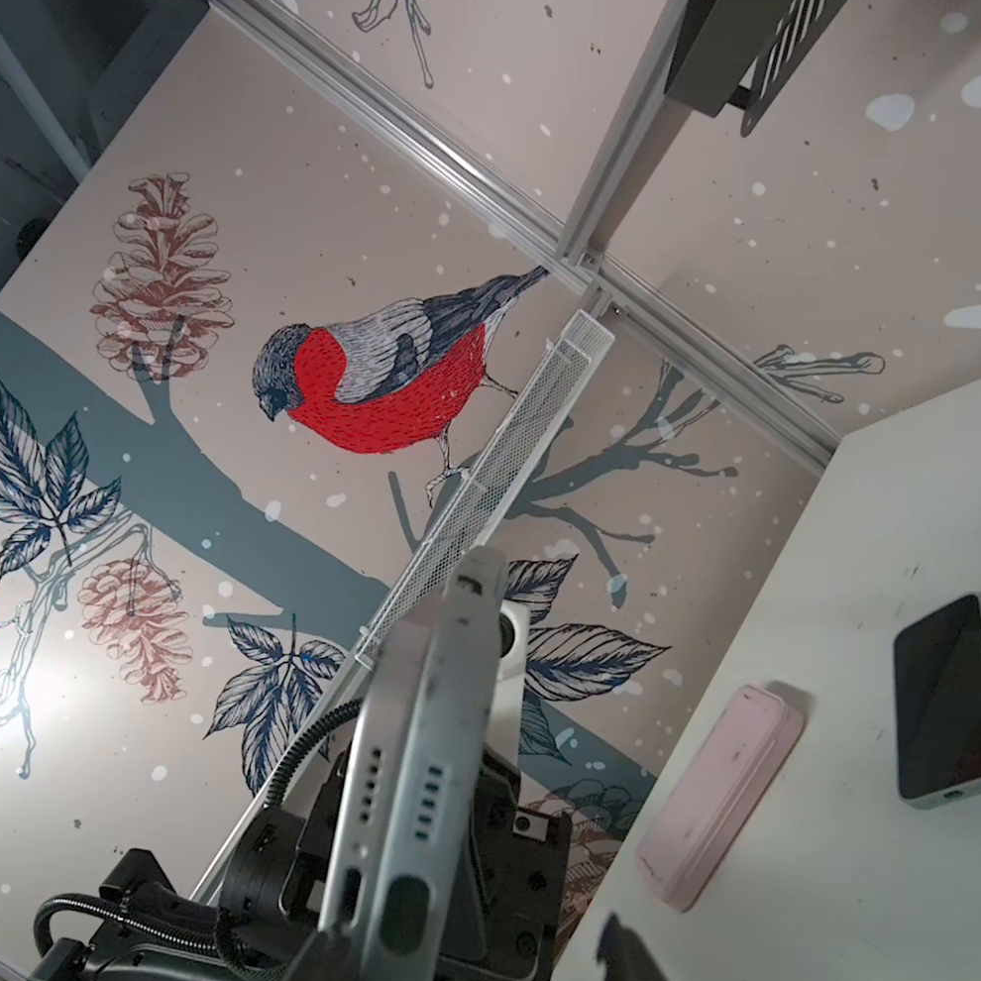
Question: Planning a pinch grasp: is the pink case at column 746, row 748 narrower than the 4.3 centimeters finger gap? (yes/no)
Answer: No

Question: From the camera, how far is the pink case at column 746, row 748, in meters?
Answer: Around 0.602 meters

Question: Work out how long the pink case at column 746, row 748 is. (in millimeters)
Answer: Around 200 millimeters

